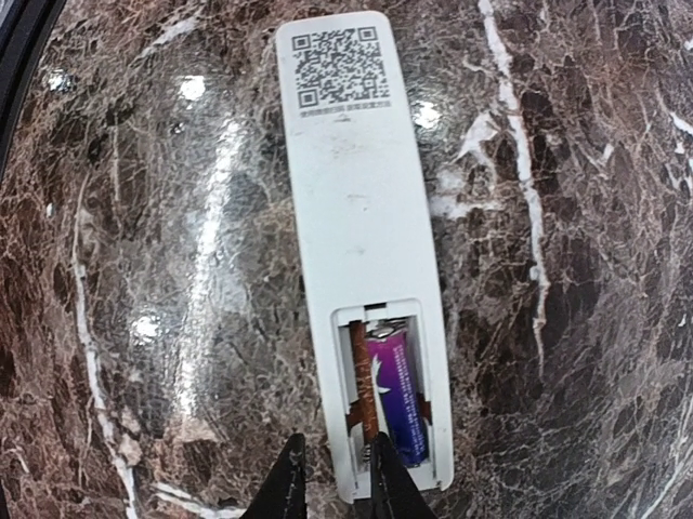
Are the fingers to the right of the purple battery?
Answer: nope
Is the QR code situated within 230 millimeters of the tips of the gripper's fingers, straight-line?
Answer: yep
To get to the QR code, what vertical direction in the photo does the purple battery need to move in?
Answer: up
